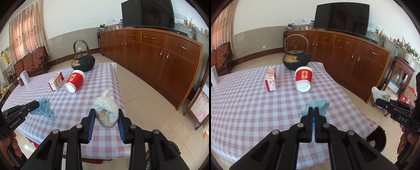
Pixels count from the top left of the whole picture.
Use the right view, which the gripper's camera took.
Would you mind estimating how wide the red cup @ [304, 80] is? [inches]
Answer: 2.2 in
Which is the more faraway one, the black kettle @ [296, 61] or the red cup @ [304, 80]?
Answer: the black kettle
